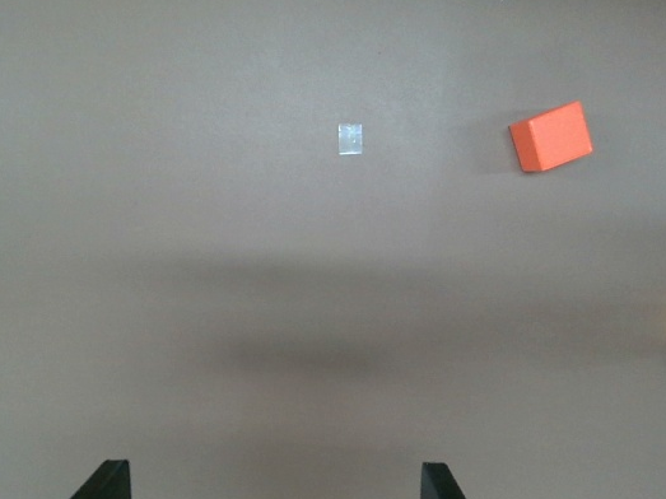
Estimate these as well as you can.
The remaining forward travel before the fingers are even with the red block is 0.308 m.
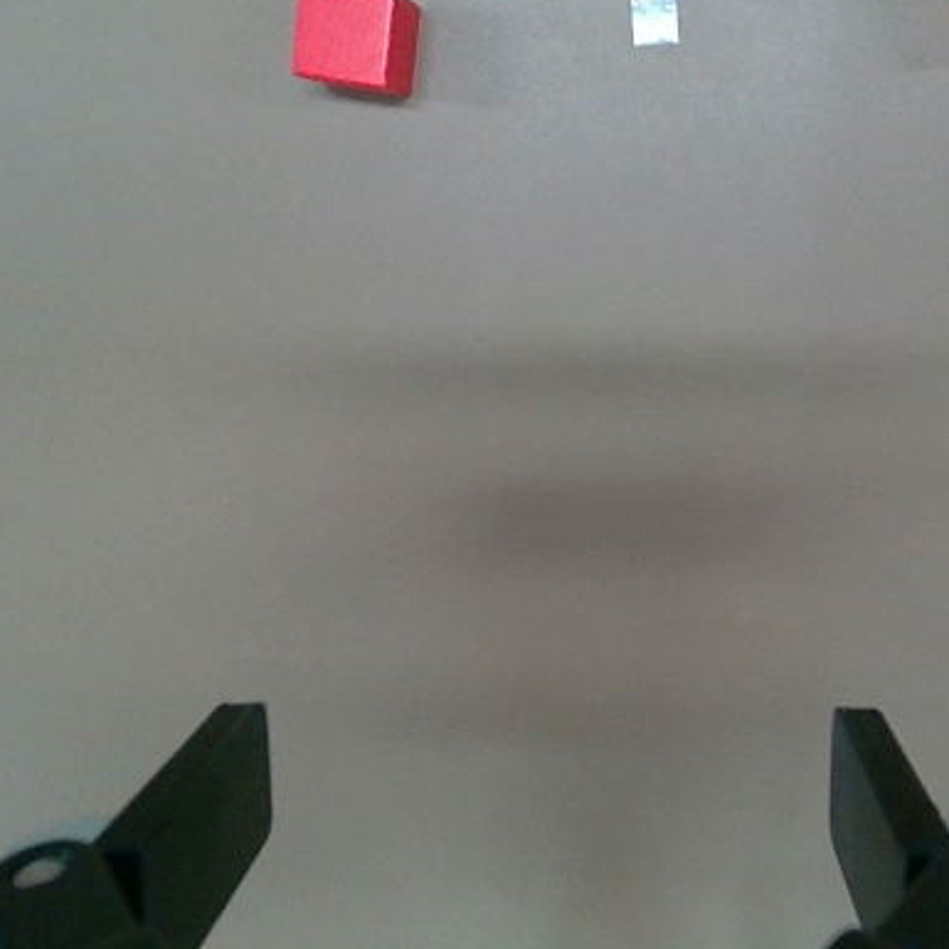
The remaining forward travel before the fingers are even with the red block located at (356, 30) is 0.331 m.
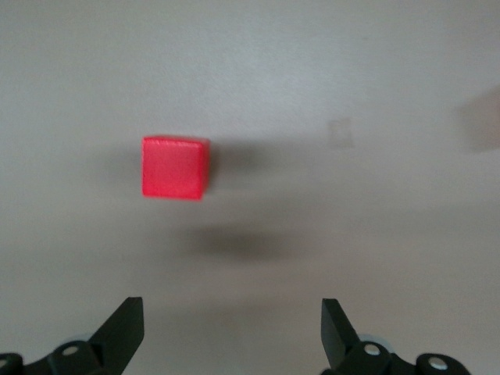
The remaining forward travel before the fingers are even with the red block is 0.096 m.
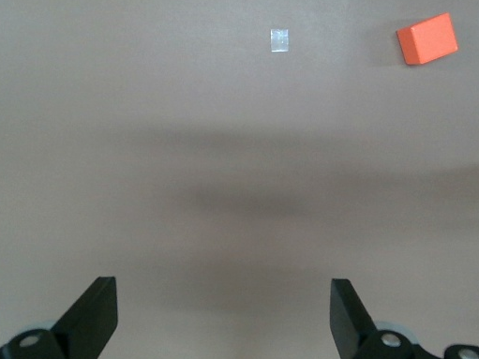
The remaining forward travel before the fingers are even with the red block is 0.308 m.
